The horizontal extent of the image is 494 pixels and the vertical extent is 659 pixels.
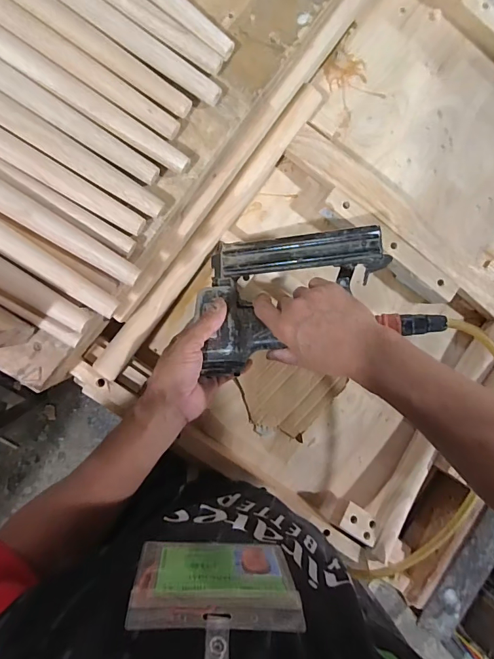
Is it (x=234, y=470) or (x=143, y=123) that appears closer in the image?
(x=143, y=123)

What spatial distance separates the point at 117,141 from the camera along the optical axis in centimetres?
38.0

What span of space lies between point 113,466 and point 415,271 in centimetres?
46.1

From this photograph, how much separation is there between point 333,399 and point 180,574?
0.374m

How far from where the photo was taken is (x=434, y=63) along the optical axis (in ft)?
1.987

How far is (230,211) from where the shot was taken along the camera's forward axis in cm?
52.8

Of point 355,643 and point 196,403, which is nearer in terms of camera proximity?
point 355,643

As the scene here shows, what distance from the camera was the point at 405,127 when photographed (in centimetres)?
60.3

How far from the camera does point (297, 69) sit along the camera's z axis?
47.7cm

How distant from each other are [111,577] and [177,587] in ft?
0.153

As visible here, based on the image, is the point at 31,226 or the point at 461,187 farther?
the point at 461,187

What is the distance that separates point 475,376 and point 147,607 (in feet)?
1.720

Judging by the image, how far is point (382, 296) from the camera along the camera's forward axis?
2.015 ft

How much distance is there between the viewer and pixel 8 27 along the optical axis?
0.358 meters

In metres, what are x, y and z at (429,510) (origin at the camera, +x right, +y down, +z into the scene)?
(0.271, 0.269, 0.606)

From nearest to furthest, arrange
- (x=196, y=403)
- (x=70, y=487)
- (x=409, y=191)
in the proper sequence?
(x=70, y=487) → (x=196, y=403) → (x=409, y=191)

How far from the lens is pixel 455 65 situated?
610 mm

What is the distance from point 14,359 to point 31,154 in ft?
0.608

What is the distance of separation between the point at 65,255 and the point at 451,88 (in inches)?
23.89

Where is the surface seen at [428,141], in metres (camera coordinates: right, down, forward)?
(0.270, -0.280, 0.610)

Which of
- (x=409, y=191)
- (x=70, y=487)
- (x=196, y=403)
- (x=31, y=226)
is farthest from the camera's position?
(x=409, y=191)

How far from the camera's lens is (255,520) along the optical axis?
39.9cm

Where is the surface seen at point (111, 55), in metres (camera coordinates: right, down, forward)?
(-0.126, -0.254, 0.379)
